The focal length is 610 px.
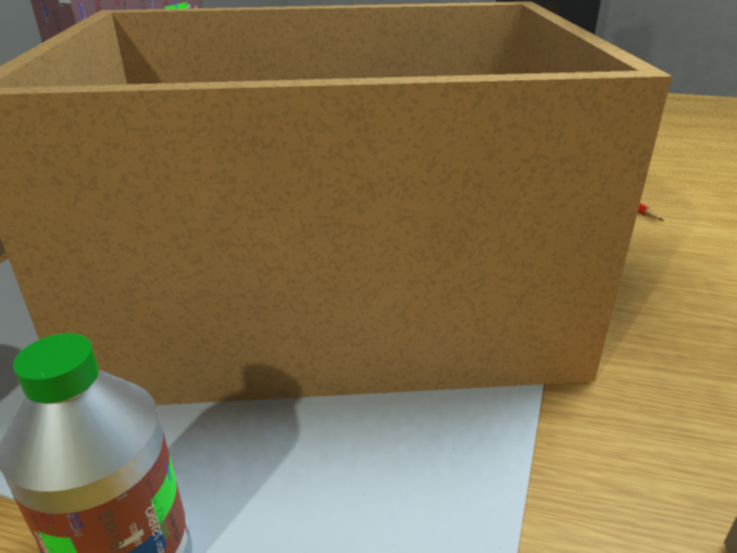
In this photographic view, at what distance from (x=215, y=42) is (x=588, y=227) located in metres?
0.361

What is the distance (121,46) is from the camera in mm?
535

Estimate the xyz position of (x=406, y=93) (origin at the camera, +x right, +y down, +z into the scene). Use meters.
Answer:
(0.020, -0.098, 0.326)

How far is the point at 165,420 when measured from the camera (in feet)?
1.376

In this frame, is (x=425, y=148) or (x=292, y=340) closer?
(x=425, y=148)

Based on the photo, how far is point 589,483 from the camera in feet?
1.234

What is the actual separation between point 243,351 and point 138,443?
14.6 centimetres

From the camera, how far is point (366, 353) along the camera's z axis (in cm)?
42.0

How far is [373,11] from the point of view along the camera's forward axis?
0.534 m

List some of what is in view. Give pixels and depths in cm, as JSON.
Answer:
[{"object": "bottle", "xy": [89, 457], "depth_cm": 25.4}]

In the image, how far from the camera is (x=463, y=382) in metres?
0.440

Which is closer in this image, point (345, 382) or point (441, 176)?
point (441, 176)

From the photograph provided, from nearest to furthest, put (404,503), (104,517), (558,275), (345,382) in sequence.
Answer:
(104,517)
(404,503)
(558,275)
(345,382)

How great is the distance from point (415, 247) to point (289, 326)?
0.326 ft

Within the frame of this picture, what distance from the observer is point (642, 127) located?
346 millimetres

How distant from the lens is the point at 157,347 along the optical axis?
1.329 ft

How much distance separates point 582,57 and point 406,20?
0.184 m

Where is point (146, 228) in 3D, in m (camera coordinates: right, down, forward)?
(-0.130, -0.028, 0.358)
